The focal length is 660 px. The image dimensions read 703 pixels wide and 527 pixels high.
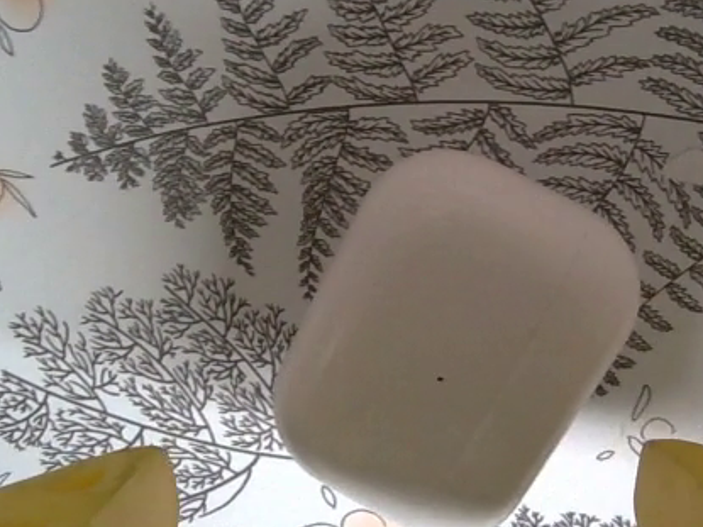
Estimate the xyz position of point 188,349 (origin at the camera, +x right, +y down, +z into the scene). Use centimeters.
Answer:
(-3.0, 1.6, 12.7)

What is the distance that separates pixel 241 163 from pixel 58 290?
1.76 inches

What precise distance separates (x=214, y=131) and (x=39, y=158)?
3.4cm

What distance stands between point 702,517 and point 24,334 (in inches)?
4.71

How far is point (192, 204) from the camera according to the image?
119 millimetres

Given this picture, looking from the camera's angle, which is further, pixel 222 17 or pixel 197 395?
pixel 197 395

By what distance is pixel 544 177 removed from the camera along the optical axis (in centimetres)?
10.5

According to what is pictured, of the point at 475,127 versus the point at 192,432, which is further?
the point at 192,432

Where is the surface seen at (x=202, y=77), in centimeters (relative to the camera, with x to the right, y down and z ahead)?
(-2.5, -3.2, 11.2)

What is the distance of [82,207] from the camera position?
0.12 meters

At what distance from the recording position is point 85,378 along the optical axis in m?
0.13

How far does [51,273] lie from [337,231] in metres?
0.06

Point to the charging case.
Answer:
[463, 332]

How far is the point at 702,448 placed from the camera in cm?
8.5

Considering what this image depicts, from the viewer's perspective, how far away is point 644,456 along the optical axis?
3.72 inches

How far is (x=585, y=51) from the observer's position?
99 mm

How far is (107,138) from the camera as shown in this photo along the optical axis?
0.389 ft
